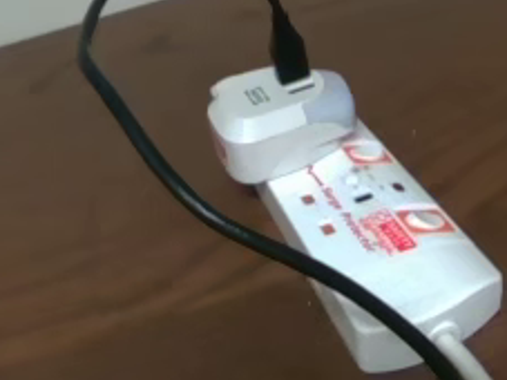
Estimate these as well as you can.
Once the picture is given a quarter turn to the right, is the white adapter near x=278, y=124 positioned higher or lower than the power strip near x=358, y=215?
Options: higher | lower
Answer: higher
Suppose a haze effect is added that grows stronger toward the bottom of the picture; which of the white adapter or the power strip looks hazier?
Options: the power strip | the white adapter
Answer: the power strip
Sliding the white adapter away from the power strip? Push it right or left, as the camera sees it?
Options: right | left
Answer: left
